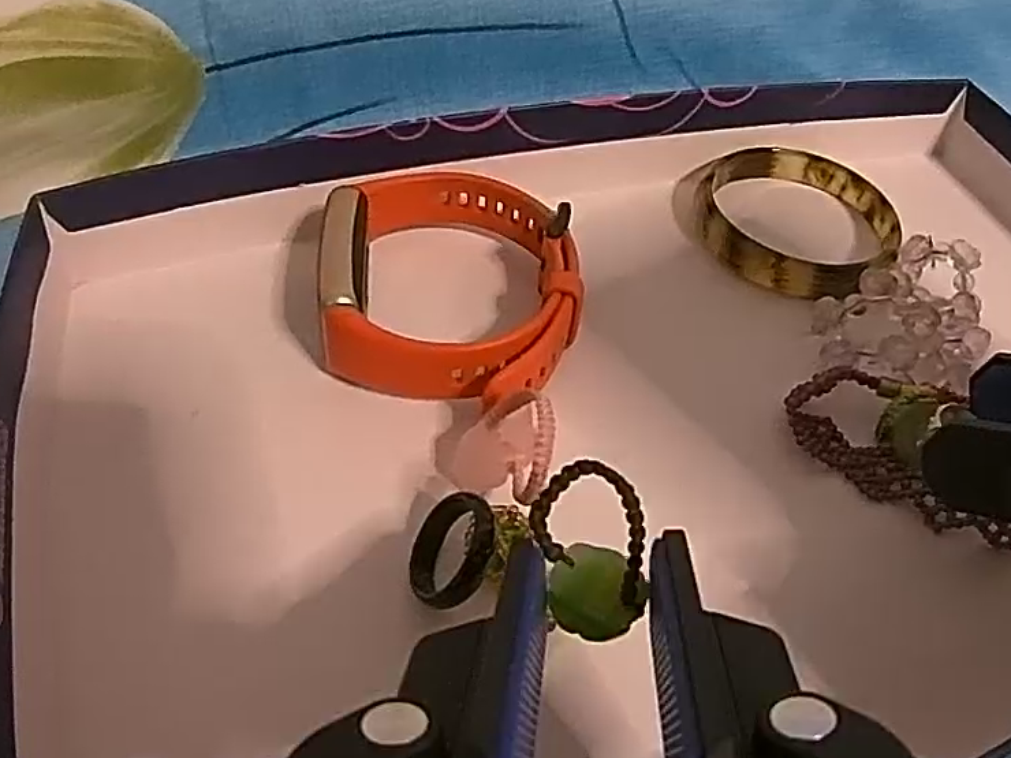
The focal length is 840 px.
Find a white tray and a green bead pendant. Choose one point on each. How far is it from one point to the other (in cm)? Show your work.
White tray: pixel (215, 504), depth ≈ 15.7 cm
Green bead pendant: pixel (586, 602), depth ≈ 12.5 cm
Difference in the image plane ≈ 7.6 cm
Depth difference = 15.7 − 12.5 = 3.2 cm
Straight-line distance = √(difference in the image plane² + depth difference²) = √(7.6² + 3.2²) = 8.2 cm
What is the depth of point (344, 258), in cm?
17.8
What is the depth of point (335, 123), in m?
0.279
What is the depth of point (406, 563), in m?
0.155
